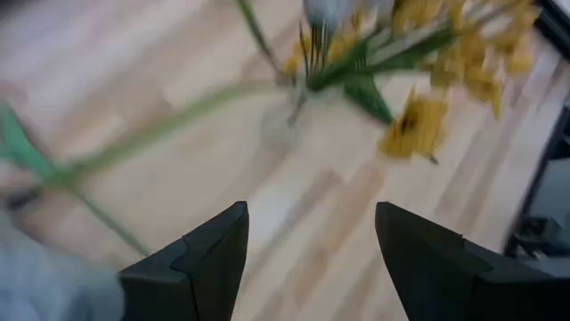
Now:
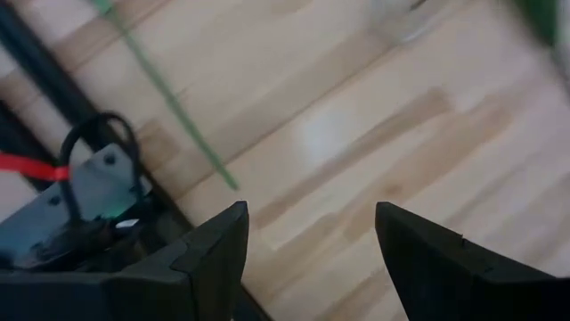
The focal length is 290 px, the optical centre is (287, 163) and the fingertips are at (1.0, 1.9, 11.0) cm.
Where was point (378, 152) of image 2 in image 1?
[299, 228]
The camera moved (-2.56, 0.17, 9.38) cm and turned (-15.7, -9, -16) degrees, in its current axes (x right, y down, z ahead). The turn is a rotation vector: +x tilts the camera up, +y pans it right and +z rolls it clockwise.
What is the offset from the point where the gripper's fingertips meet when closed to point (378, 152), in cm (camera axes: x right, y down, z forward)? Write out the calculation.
In image 1: (299, 228)
Lens distortion: small
With the camera's turn undone = (299, 228) rotated by (15.7, 9, 16) degrees = (337, 156)
Disparity in x = 337 - 378 = -41 px
Pixels from centre = 337 - 287 = 50 px
Depth = (focal length · move right - pixels from centre · move ahead) / disparity = (290 · (-2.56) - 50 · 9.38) / (-41) = (-742.4 - 469) / (-41) = -1211.4 / (-41) = 29.5 cm
Right of the camera = (x - centre x) · depth / focal length = (378 - 287) · 29.5 / 290 = 9.3 cm
Down from the camera = (y - centre y) · depth / focal length = (152 - 163) · 29.5 / 290 = -1.1 cm
Offset = (right, down, depth) - fingertips = (9.3, -1.1, 29.5) - (1.0, 1.9, 11.0) = (8.3, -3.0, 18.5) cm
If I closed now, would that point be between the fingertips? no
